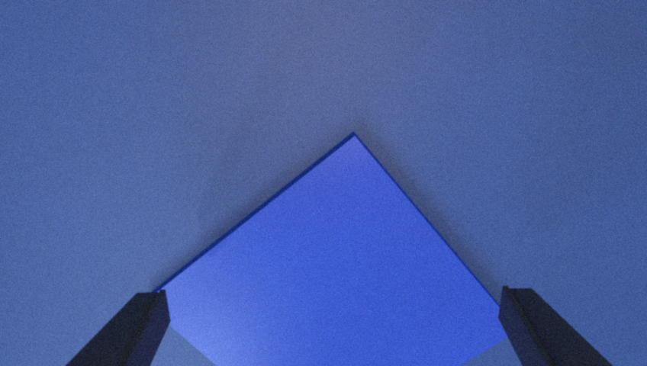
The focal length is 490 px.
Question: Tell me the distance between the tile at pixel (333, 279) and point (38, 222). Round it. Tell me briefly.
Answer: ~0.09 metres

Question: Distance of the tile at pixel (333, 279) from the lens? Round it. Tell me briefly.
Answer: 0.15 metres from the camera.

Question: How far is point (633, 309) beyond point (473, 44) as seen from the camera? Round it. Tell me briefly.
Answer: Roughly 0.03 metres.

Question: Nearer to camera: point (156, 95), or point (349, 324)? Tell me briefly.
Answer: Point (156, 95) is closer.

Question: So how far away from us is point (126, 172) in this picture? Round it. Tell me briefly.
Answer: It's 0.14 metres away.

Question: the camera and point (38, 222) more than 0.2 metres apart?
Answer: nope

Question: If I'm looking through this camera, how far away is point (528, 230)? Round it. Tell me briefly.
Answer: Approximately 0.15 metres.

